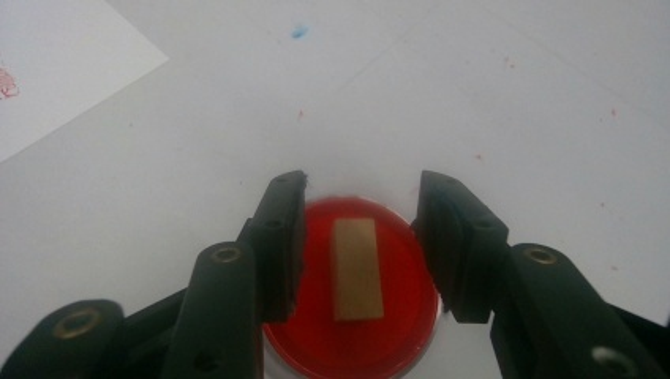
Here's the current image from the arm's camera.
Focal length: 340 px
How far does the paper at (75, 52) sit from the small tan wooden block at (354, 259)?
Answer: roughly 18.8 cm
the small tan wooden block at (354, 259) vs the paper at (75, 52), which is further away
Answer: the paper
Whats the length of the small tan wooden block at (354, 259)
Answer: roughly 3.5 cm
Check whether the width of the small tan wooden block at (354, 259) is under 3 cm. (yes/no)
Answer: yes
